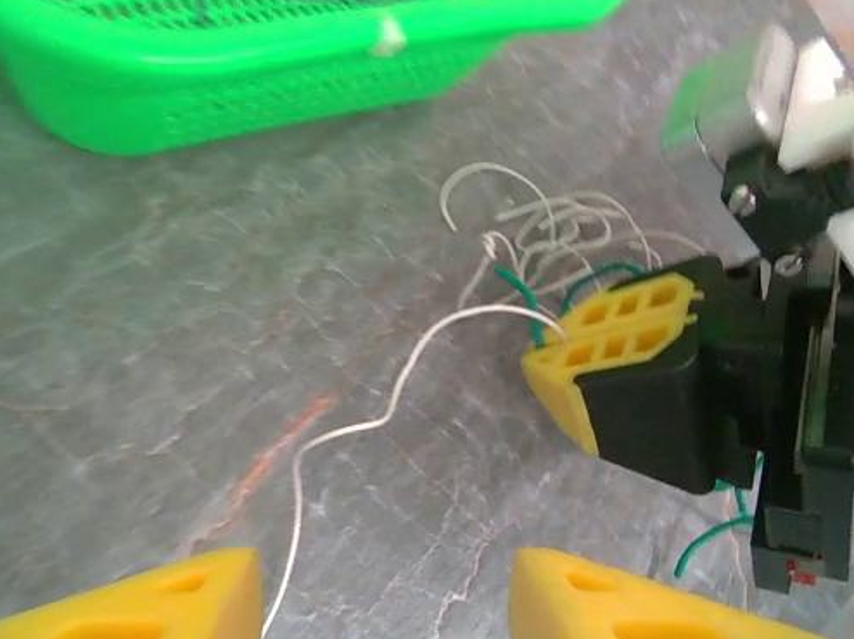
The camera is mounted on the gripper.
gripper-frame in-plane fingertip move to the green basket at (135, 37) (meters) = left by 0.059, up by 0.064
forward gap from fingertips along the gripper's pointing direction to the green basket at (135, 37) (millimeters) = 102
